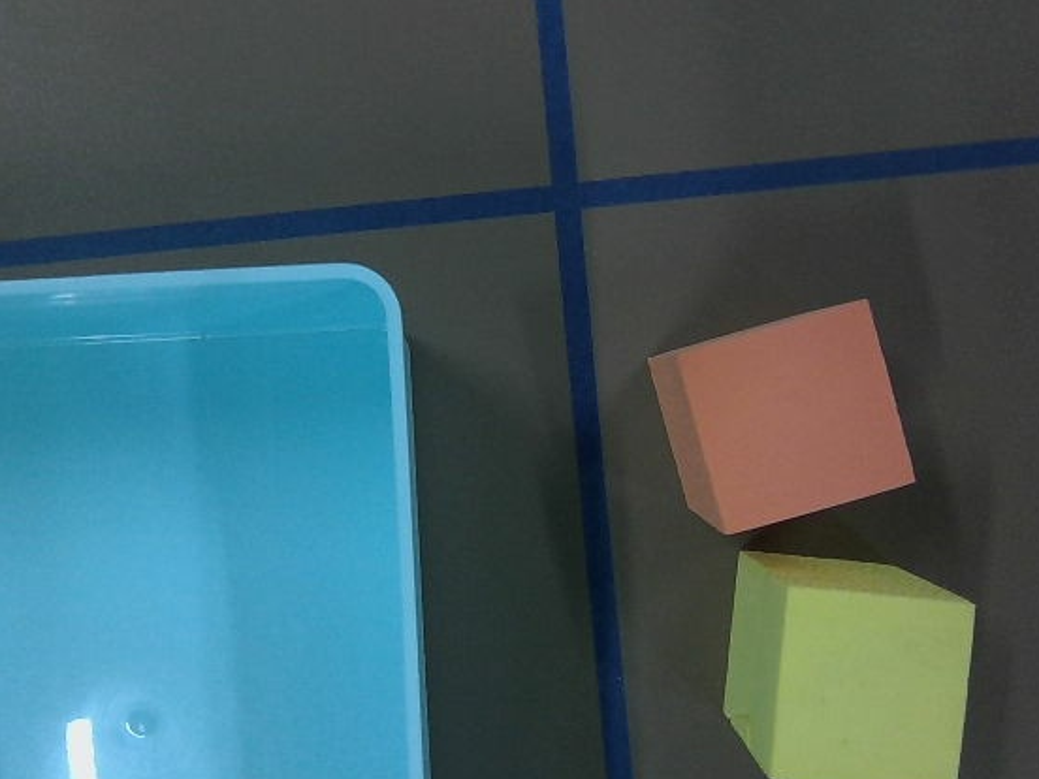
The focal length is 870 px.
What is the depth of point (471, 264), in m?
0.334
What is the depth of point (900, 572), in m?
0.319
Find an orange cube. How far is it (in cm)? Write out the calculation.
Pixel: (782, 420)
Edge pixels: (757, 328), (808, 512)
Span in pixels = √((808 - 757)² + (512 - 328)²) = 191 px
Real span ≈ 6.0 cm
Distance from the camera = focal length · real span / span in pixels = 870 · 6.0 / 191 = 27.3 cm
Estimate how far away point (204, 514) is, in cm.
34.0
